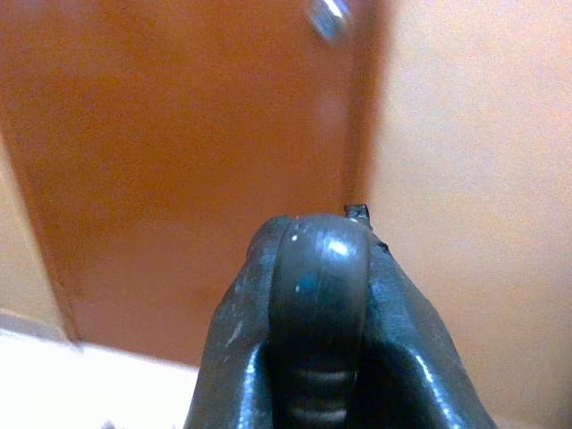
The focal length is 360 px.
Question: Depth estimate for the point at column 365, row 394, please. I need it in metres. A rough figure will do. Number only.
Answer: 0.06

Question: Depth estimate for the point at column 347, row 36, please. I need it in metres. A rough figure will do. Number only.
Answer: 0.55

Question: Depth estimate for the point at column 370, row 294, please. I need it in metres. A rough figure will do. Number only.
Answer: 0.06

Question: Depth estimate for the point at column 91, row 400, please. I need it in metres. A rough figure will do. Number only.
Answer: 0.96

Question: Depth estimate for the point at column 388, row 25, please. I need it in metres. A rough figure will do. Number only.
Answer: 0.52

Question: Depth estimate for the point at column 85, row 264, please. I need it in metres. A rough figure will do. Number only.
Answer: 0.95

